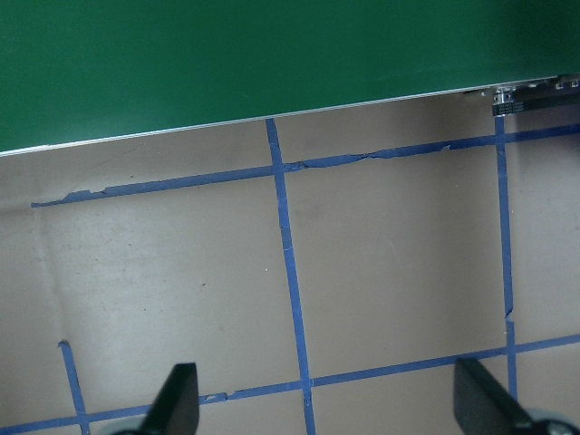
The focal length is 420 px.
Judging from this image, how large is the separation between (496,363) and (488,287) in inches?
3.64

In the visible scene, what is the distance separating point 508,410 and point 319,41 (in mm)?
309

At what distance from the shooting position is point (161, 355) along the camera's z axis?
17.85 inches

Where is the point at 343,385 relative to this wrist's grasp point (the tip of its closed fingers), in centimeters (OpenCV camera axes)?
(4.7, 13.1, 31.3)

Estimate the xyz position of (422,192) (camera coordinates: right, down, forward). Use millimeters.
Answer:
(139, -27, 447)

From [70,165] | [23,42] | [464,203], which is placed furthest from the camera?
[464,203]

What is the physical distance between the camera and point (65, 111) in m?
0.34

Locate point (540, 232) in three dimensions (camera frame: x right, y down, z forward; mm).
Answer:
(274, 16, 463)

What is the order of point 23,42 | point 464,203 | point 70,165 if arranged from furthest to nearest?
point 464,203 > point 70,165 > point 23,42

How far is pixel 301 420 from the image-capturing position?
47.6 cm

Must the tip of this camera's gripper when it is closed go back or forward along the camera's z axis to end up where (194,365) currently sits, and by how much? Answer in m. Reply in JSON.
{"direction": "back", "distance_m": 0.021}

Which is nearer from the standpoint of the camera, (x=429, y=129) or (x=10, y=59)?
(x=10, y=59)

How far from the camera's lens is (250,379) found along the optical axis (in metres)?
0.46

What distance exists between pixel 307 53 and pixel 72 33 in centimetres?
18.8

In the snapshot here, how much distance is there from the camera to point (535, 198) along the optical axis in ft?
1.50

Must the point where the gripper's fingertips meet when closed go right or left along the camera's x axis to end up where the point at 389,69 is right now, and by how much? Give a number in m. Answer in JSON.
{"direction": "right", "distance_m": 0.070}

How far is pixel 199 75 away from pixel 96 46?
84mm

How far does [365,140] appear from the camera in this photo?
43.5 centimetres

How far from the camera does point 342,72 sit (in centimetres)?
35.1

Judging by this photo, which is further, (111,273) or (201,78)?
(111,273)

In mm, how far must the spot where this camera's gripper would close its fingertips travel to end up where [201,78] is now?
266

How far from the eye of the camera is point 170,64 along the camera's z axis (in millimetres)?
341

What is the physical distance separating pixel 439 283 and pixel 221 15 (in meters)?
0.34

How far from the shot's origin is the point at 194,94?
13.59 inches

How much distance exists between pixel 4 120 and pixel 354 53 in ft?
0.95

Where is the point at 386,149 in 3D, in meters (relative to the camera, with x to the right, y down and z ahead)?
(0.098, -0.070, 0.438)

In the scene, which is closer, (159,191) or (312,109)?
(312,109)
